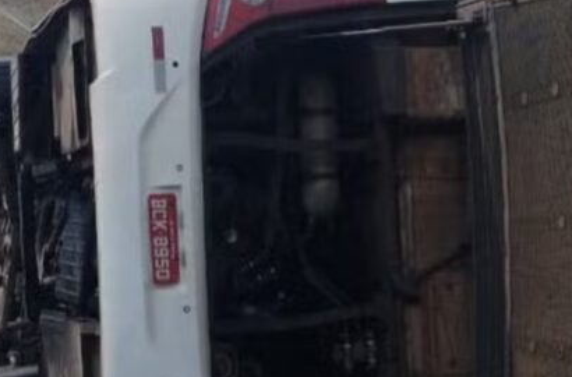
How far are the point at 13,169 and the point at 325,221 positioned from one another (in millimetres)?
3130

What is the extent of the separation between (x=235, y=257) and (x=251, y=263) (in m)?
0.09

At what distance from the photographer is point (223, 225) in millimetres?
7532

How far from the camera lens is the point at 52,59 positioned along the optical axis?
8.88 metres

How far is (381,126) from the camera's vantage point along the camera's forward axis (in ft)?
24.4

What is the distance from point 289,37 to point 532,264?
1.46m

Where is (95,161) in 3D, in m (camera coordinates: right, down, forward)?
(-0.80, -0.11, 7.03)

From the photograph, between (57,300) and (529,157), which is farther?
(57,300)

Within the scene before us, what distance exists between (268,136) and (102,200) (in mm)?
979

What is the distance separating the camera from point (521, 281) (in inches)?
268

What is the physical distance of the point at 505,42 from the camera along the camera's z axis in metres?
6.83

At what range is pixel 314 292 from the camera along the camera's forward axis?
7653mm

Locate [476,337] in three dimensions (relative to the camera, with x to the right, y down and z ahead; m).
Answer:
(0.82, 0.64, 7.19)

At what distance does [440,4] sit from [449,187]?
0.80 metres

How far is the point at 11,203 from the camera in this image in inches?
394

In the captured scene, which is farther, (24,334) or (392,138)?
(24,334)

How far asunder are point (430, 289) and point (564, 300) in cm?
97

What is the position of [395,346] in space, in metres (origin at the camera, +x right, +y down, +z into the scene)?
(0.49, 0.70, 7.46)

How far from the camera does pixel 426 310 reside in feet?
24.2

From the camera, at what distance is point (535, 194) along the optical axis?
668cm
